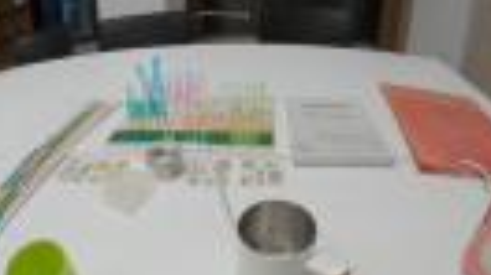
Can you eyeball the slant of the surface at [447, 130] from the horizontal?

approx. 1°

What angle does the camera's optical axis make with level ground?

approx. 30°

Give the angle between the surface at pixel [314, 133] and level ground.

approx. 1°

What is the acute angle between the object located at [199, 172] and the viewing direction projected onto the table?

approx. 89°

